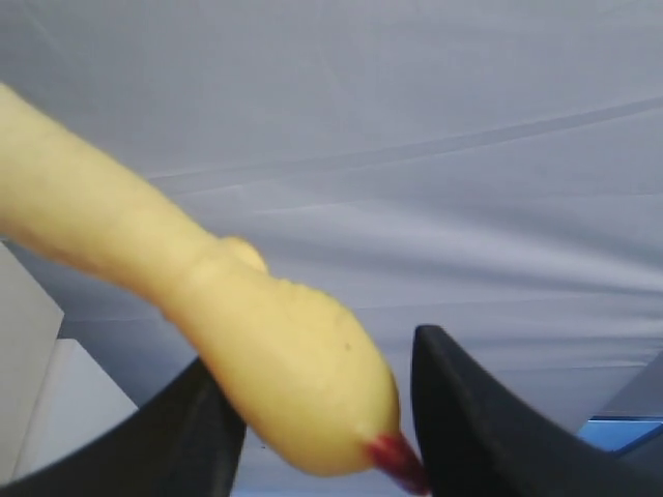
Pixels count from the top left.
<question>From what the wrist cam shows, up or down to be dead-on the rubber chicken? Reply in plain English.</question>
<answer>The gripper should go up.</answer>
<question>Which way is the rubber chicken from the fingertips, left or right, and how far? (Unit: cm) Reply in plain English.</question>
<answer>It's 0.6 cm to the left.</answer>
